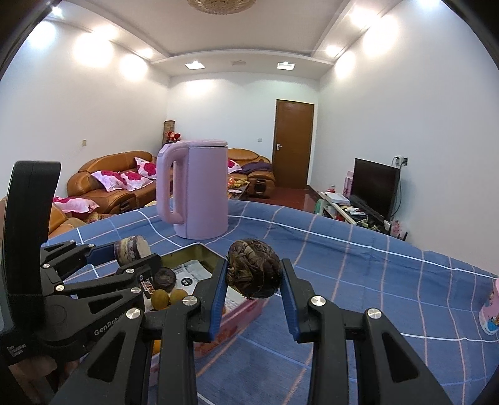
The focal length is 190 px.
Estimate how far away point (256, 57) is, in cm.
279.2
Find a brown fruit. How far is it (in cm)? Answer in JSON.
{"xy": [254, 269], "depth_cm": 10.2}
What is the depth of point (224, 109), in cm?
384.3
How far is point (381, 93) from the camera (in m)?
1.37
